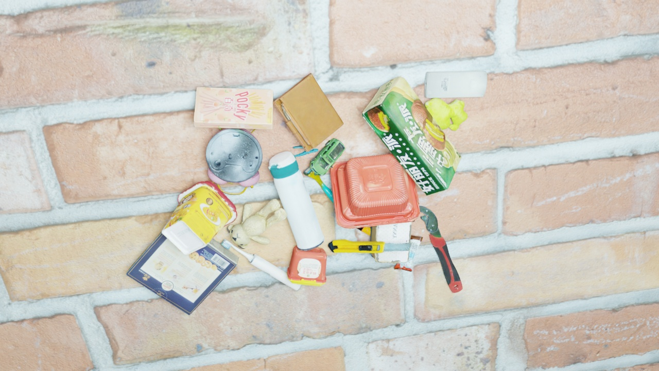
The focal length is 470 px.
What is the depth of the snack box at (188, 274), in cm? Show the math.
Edge pixels: (150, 244), (214, 289)
Real span ≈ 18.0 cm
Apparent span = √((214 − 150)² + (289 − 244)²) = 78 px
Depth = focal length × real span / apparent span = 470 × 18.0 / 78 = 108.5 cm
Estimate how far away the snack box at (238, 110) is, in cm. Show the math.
Edge pixels: (194, 107), (273, 110)
Real span ≈ 16.1 cm
Apparent span = √((273 − 194)² + (110 − 107)²) = 79 px
Depth = focal length × real span / apparent span = 470 × 16.1 / 79 = 95.8 cm
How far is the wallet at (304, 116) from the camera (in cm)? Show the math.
Edge pixels: (292, 87), (325, 139)
Real span ≈ 13.1 cm
Apparent span = √((325 − 292)² + (139 − 87)²) = 62 px
Depth = focal length × real span / apparent span = 470 × 13.1 / 62 = 99.3 cm
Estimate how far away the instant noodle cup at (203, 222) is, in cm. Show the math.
Edge pixels: (170, 240), (223, 193)
Real span ≈ 15.2 cm
Apparent span = √((223 − 170)² + (240 − 193)²) = 71 px
Depth = focal length × real span / apparent span = 470 × 15.2 / 71 = 100.6 cm
